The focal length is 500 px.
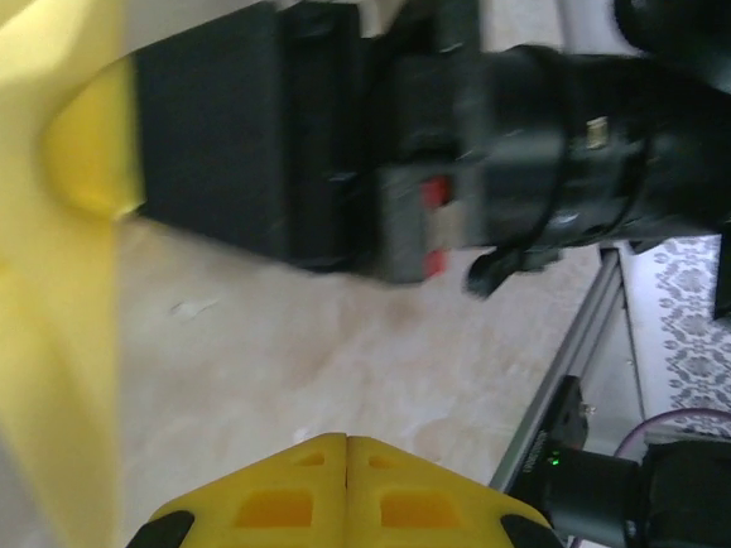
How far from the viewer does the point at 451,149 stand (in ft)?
0.32

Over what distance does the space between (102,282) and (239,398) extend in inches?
2.51

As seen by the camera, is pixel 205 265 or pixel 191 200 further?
pixel 205 265

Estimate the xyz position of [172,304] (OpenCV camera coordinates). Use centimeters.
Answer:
(-6.2, 1.0, 15.7)

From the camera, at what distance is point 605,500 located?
0.34 m

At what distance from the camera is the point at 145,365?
150mm

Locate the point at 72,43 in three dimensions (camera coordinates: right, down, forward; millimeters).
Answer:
(-82, -65, 135)

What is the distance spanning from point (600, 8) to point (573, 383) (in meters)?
0.35

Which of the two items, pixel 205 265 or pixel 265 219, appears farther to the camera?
pixel 205 265

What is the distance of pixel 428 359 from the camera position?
0.899 feet

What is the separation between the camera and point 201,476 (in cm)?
16.4

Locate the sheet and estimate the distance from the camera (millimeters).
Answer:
(23,264), 125 millimeters

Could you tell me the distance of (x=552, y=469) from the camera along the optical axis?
363mm

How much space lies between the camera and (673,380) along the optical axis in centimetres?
63.0

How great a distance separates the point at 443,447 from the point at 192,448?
16.6cm

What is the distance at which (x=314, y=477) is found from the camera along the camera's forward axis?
7.3 centimetres

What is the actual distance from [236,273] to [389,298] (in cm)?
9.2
